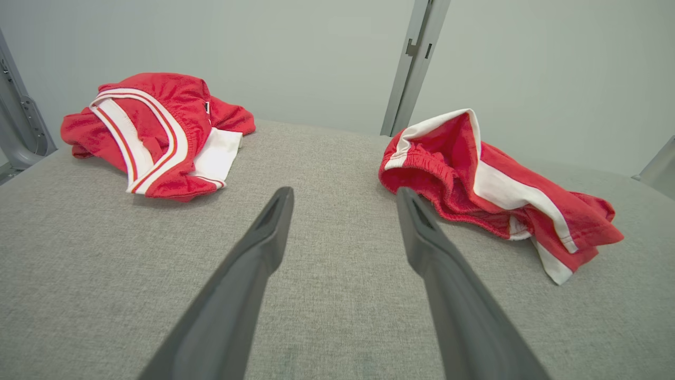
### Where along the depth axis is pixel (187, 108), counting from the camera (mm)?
309 mm or so.

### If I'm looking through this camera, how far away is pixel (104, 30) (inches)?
22.5 in or so.

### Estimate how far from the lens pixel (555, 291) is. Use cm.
I'd say 22.3 cm.

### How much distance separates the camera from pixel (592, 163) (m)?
0.855 m.

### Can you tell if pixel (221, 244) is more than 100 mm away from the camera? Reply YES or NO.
YES

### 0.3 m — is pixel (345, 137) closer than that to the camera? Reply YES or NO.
NO

